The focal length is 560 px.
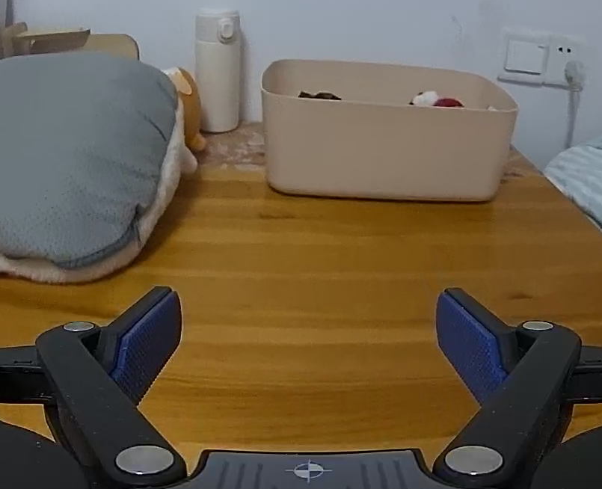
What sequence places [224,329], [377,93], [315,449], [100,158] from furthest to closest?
[377,93] > [100,158] > [224,329] > [315,449]

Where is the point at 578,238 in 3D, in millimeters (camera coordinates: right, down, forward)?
(310, 1, 575)

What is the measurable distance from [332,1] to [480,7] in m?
0.240

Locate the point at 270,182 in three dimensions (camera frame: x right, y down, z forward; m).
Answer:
(-0.035, -0.071, 0.634)

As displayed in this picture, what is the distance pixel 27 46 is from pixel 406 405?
2.406 ft

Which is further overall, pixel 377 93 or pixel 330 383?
pixel 377 93

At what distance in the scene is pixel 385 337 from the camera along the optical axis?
430 mm

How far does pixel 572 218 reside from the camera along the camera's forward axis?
0.621 m

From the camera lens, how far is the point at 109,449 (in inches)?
2.60

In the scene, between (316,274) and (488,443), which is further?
(316,274)

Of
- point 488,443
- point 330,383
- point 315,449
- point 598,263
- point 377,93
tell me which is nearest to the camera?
point 488,443

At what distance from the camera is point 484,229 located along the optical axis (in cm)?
59.0

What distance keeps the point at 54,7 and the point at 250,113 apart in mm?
361

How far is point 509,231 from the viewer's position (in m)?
0.588

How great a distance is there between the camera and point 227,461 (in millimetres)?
65

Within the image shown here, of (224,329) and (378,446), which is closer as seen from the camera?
(378,446)

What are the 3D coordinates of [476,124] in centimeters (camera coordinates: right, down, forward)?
(19.0, -12.6, 57.4)

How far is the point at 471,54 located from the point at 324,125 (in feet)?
1.314

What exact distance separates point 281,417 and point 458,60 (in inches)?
27.03

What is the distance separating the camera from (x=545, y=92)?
873mm

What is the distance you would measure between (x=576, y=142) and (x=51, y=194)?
0.873 meters

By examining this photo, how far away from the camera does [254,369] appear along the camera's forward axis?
0.392m

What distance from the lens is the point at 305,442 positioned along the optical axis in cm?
33.6
